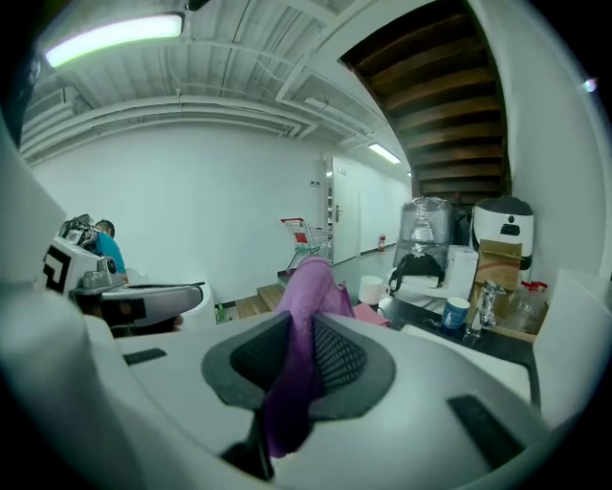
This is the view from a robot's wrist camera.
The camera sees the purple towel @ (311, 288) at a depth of 11.1 cm.
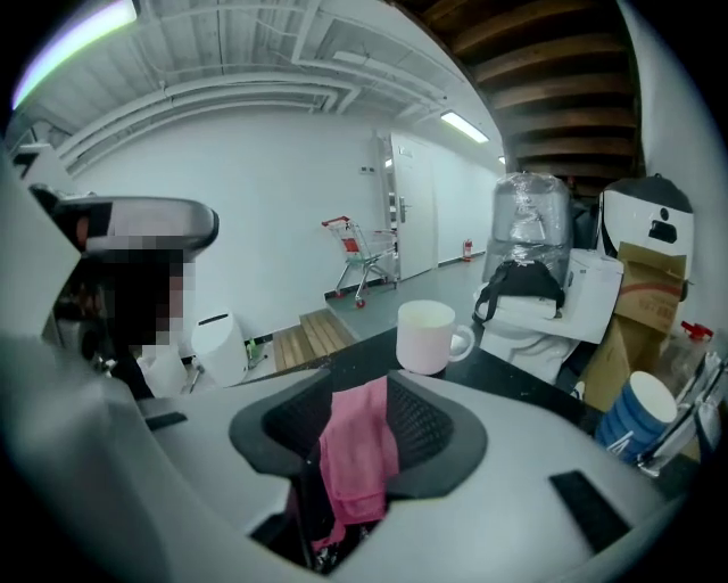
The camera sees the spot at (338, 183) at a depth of 173.1 cm.
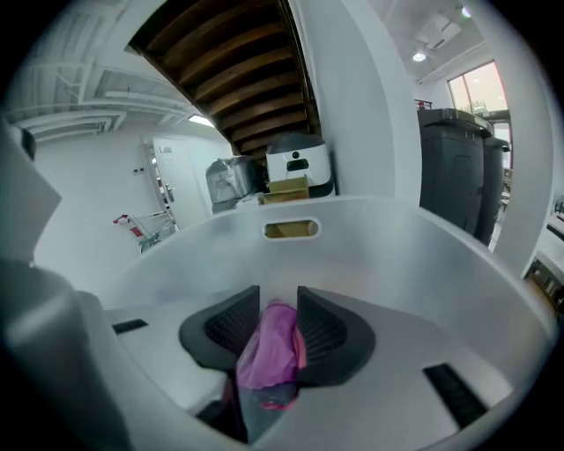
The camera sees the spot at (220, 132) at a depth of 158.9 cm.
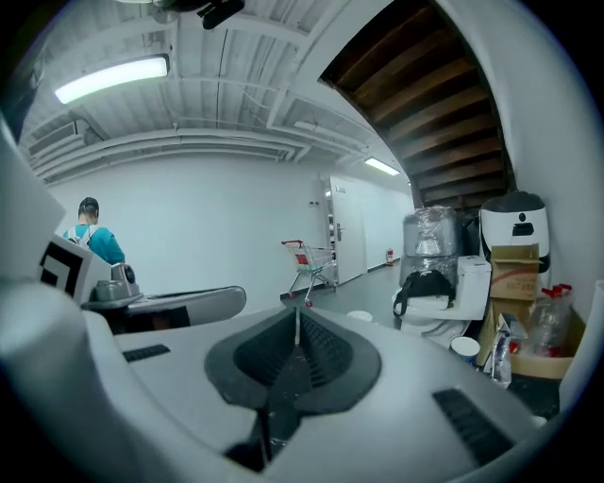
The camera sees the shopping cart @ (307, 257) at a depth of 186.6 cm.
